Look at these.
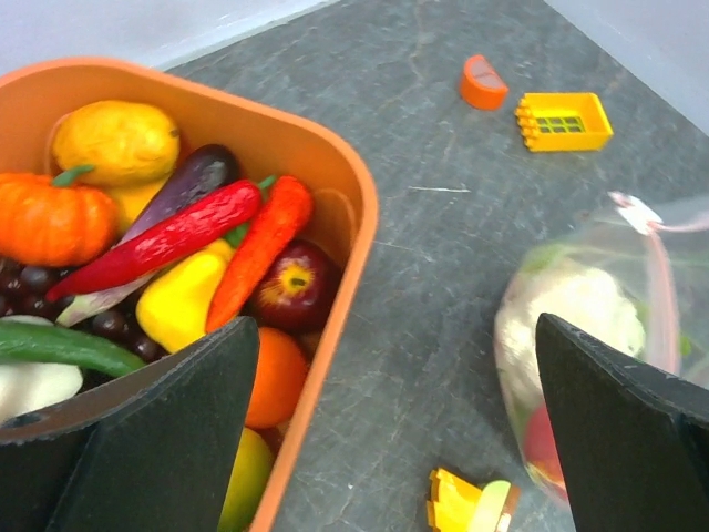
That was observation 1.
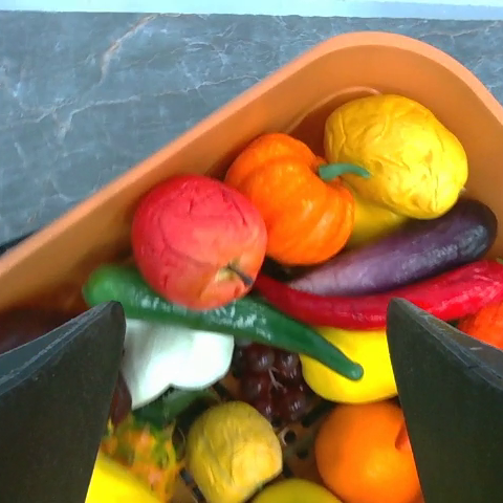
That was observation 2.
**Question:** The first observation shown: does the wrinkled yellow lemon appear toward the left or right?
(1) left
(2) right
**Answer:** (1)

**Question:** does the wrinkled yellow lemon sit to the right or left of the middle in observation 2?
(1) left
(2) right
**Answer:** (2)

